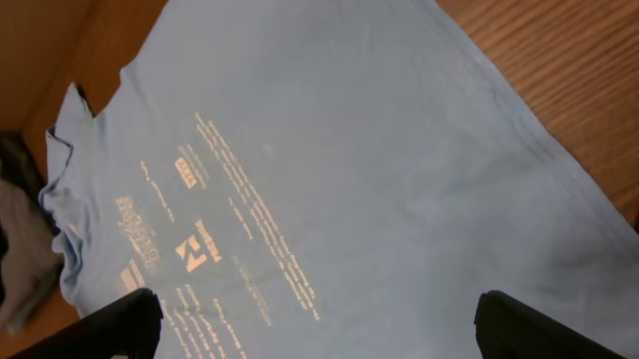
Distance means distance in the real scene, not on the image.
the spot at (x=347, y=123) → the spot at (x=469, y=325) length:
19.8 cm
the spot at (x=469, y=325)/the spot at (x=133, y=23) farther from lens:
the spot at (x=133, y=23)
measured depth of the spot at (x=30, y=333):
69.0 cm
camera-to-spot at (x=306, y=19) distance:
33.3 cm
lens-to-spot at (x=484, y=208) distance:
26.9 cm
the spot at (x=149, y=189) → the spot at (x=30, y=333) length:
51.2 cm
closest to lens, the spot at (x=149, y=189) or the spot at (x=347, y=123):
the spot at (x=347, y=123)
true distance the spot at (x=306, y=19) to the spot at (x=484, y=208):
23.4 cm
